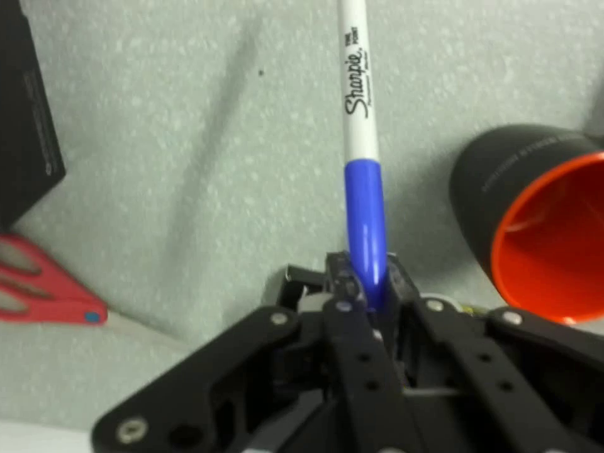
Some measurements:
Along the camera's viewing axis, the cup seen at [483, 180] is 9.5 inches out.
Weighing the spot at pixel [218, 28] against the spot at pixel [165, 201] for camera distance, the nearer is the spot at pixel [218, 28].
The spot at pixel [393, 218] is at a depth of 12.1 inches.
